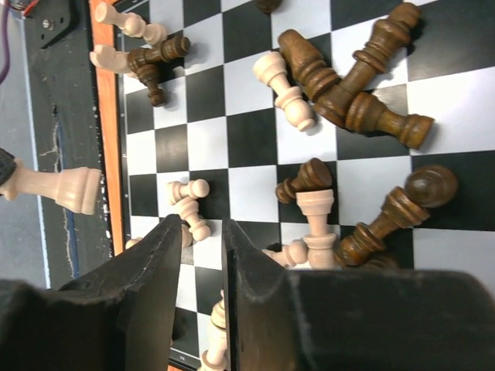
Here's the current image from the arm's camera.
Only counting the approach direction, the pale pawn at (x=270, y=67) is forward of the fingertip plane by 7.0cm.
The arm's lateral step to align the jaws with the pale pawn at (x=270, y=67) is 3.4cm right.
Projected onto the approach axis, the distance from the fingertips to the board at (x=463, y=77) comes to 3.5cm.
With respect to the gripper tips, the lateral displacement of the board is 10.5cm right.
